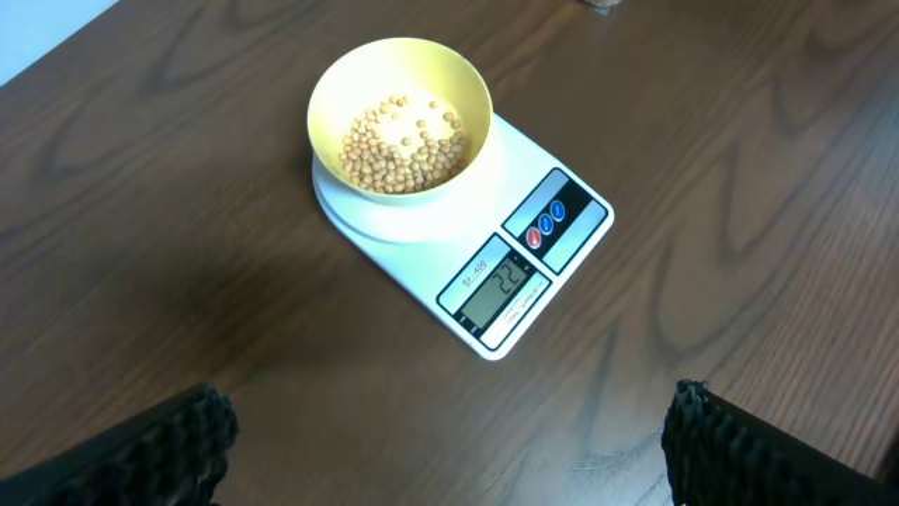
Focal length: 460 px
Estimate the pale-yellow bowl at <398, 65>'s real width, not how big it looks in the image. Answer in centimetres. approximately 11.9 centimetres
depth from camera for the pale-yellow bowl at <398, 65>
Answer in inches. approximately 12.8 inches
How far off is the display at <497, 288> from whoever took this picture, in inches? approximately 12.7 inches
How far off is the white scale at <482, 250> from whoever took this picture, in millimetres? approximately 329 millimetres
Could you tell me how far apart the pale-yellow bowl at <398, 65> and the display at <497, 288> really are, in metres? approximately 0.174 metres
